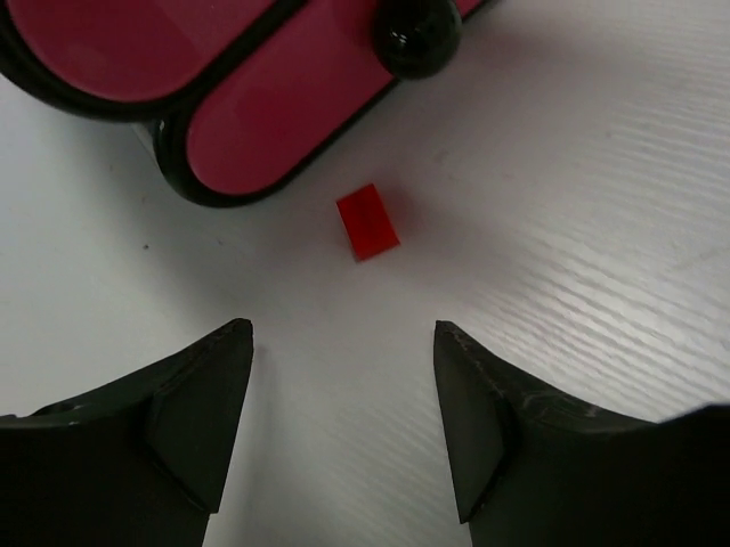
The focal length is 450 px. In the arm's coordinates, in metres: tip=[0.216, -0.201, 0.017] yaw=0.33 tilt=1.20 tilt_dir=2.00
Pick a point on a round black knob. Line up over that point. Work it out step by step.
Round black knob: pixel (416, 33)
Spot straight below the gripper: (351, 334)
Offset right in the picture ≈ 0.033 m
Offset up in the picture ≈ 0.089 m
Picture right, in the arm's axes = (cos(yaw), sin(yaw)) = (cos(0.33), sin(0.33)) = (0.946, 0.324)
Picture up, in the arm's axes = (-sin(yaw), cos(yaw)) = (-0.324, 0.946)
Move = offset right * picture right + offset up * picture up = 0.033 * (0.946, 0.324) + 0.089 * (-0.324, 0.946) = (0.002, 0.095) m
Target = tip + move = (0.216, -0.201) + (0.002, 0.095) = (0.218, -0.106) m
Distance to move = sqrt(0.002^2 + 0.095^2) = 0.095 m
Lined up before the move (within 0.02 m)? 0.095 >= 0.02, so no
